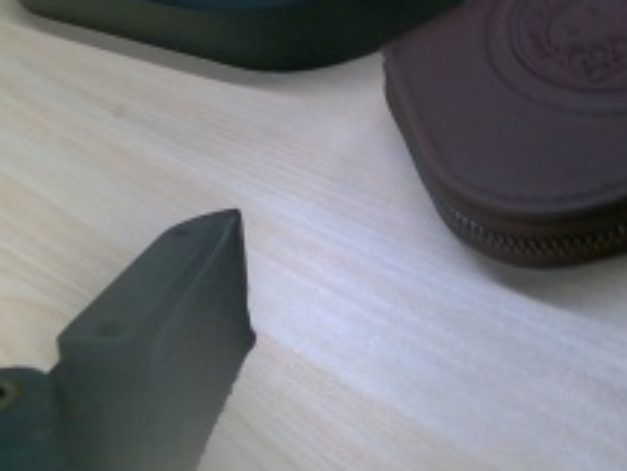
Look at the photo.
<question>How much distance separates the camera from the brown zipped leather pouch at <625, 95>?
a. 86 cm b. 13 cm c. 25 cm d. 46 cm</question>
<answer>b</answer>
<question>Is it the case that the black oval tray at <275, 39> is closer to the camera than the surface at <166, 360>?
a. No b. Yes</question>
<answer>a</answer>
<question>The surface at <213, 181> vs the surface at <342, 281>: is the first one nearer the camera?
a. No b. Yes</question>
<answer>a</answer>
<question>Which one is more distant from the lens: the surface at <587, 101> or the surface at <175, 192>?
a. the surface at <175, 192> b. the surface at <587, 101></question>
<answer>a</answer>
<question>need distance the surface at <166, 360> to the brown zipped leather pouch at <625, 95>
a. 6 cm b. 23 cm c. 12 cm</question>
<answer>c</answer>
<question>Tell me the distance from the camera to the surface at <569, 272>.
a. 23 cm b. 15 cm</question>
<answer>b</answer>
